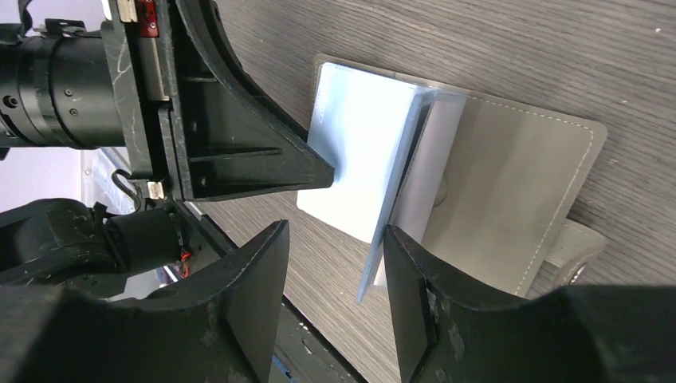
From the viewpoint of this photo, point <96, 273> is 28.0 cm away.
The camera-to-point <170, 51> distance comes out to 15.1 cm.
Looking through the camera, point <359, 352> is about 24.9 cm away.
